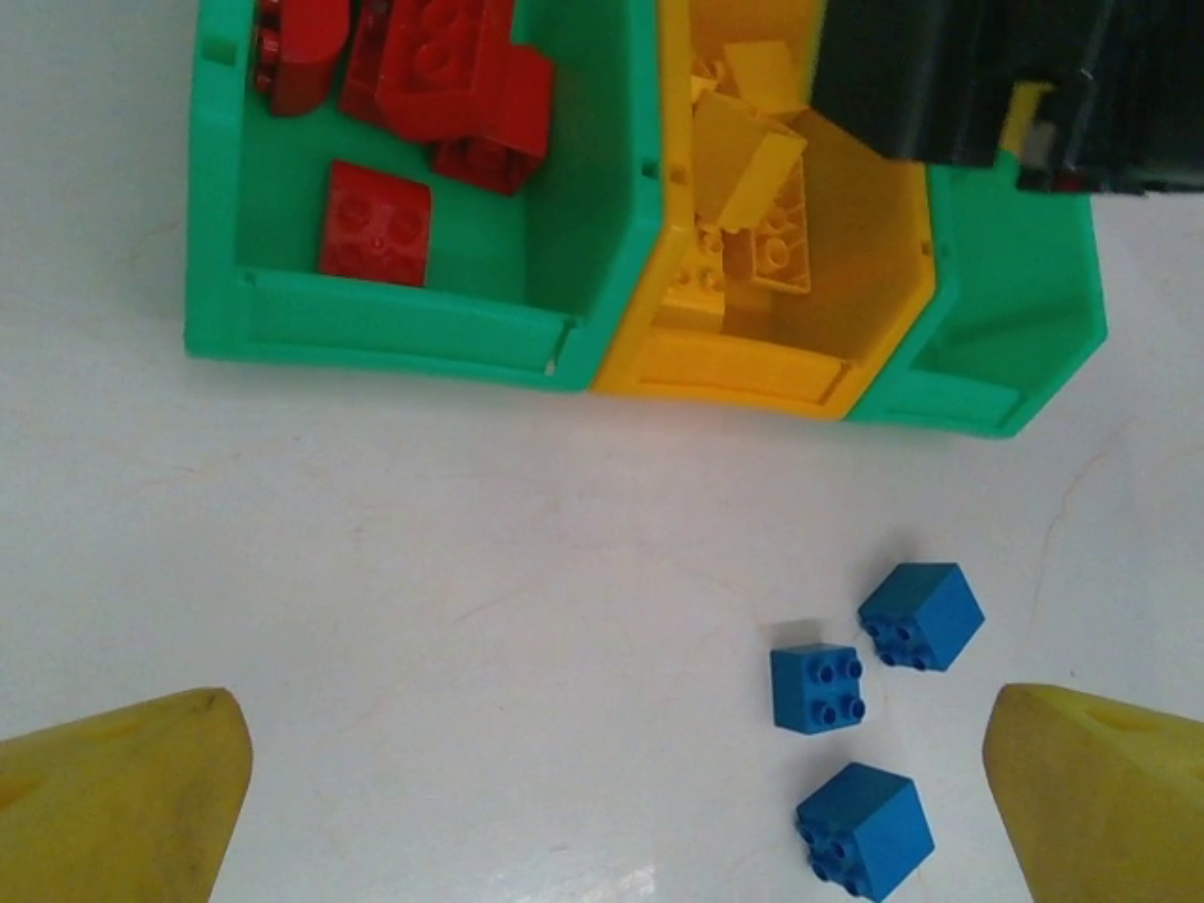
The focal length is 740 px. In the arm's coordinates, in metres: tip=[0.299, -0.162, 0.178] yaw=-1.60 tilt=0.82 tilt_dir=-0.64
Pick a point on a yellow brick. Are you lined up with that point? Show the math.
Yellow brick: pixel (745, 151)
Going straight down, the gripper lands at: (346, 649)
Gap right in the image ≈ 0.117 m
Gap up in the image ≈ 0.172 m
Image right, in the arm's axes = (cos(yaw), sin(yaw)) = (cos(-1.60), sin(-1.60)) = (-0.029, -1.000)
Image up, in the arm's axes = (-sin(yaw), cos(yaw)) = (1.000, -0.029)
Move = gap right * image right + gap up * image up = 0.117 * (-0.029, -1.000) + 0.172 * (1.000, -0.029) = (0.169, -0.122) m
New position = tip + move = (0.299, -0.162) + (0.169, -0.122) = (0.468, -0.284) m
Distance to move = sqrt(0.169^2 + (-0.122)^2) = 0.208 m
Lined up (within 0.02 m)? 0.208 >= 0.02, so no
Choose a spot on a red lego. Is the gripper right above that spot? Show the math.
Red lego: pixel (379, 215)
Going straight down, the gripper lands at: (346, 649)
Gap right in the image ≈ -0.002 m
Gap up in the image ≈ 0.135 m
Image right, in the arm's axes = (cos(yaw), sin(yaw)) = (cos(-1.60), sin(-1.60)) = (-0.029, -1.000)
Image up, in the arm's axes = (-sin(yaw), cos(yaw)) = (1.000, -0.029)
Move = gap right * image right + gap up * image up = -0.002 * (-0.029, -1.000) + 0.135 * (1.000, -0.029) = (0.135, -0.002) m
New position = tip + move = (0.299, -0.162) + (0.135, -0.002) = (0.434, -0.164) m
Distance to move = sqrt(0.135^2 + (-0.002)^2) = 0.135 m
Lined up (within 0.02 m)? 0.135 >= 0.02, so no
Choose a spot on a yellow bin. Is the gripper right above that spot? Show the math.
Yellow bin: pixel (804, 356)
Going straight down, the gripper lands at: (346, 649)
Gap right in the image ≈ 0.152 m
Gap up in the image ≈ 0.103 m
Image right, in the arm's axes = (cos(yaw), sin(yaw)) = (cos(-1.60), sin(-1.60)) = (-0.029, -1.000)
Image up, in the arm's axes = (-sin(yaw), cos(yaw)) = (1.000, -0.029)
Move = gap right * image right + gap up * image up = 0.152 * (-0.029, -1.000) + 0.103 * (1.000, -0.029) = (0.099, -0.155) m
New position = tip + move = (0.299, -0.162) + (0.099, -0.155) = (0.398, -0.317) m
Distance to move = sqrt(0.099^2 + (-0.155)^2) = 0.184 m
Lined up (within 0.02 m)? 0.184 >= 0.02, so no
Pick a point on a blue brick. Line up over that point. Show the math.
Blue brick: pixel (862, 826)
Going straight down, the gripper lands at: (346, 649)
Gap right in the image ≈ 0.192 m
Gap up in the image ≈ -0.074 m
Image right, in the arm's axes = (cos(yaw), sin(yaw)) = (cos(-1.60), sin(-1.60)) = (-0.029, -1.000)
Image up, in the arm's axes = (-sin(yaw), cos(yaw)) = (1.000, -0.029)
Move = gap right * image right + gap up * image up = 0.192 * (-0.029, -1.000) + (-0.074) * (1.000, -0.029) = (-0.080, -0.190) m
New position = tip + move = (0.299, -0.162) + (-0.080, -0.190) = (0.219, -0.352) m
Distance to move = sqrt((-0.080)^2 + (-0.190)^2) = 0.206 m
Lined up before moving (within 0.02 m)? 0.206 >= 0.02, so no
